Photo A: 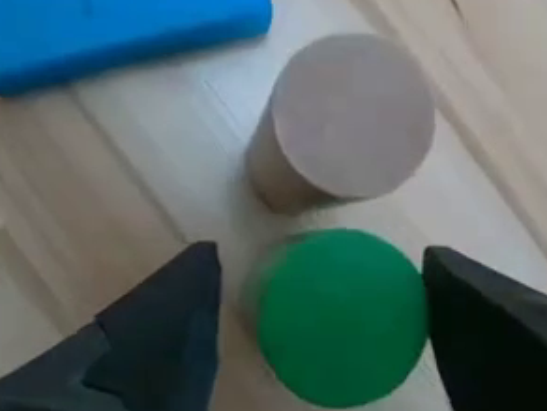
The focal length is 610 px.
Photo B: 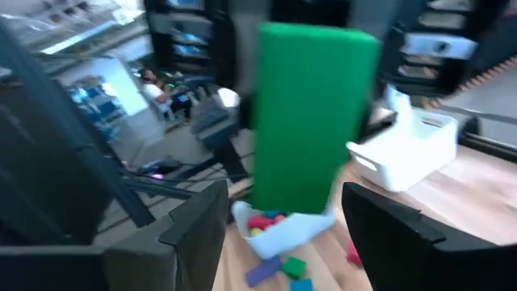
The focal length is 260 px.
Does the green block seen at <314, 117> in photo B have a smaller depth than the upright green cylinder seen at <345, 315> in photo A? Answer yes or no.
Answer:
Yes.
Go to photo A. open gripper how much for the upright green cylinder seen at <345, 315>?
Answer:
~2.9 centimetres.
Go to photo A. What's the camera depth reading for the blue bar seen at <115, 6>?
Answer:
~15.4 centimetres.
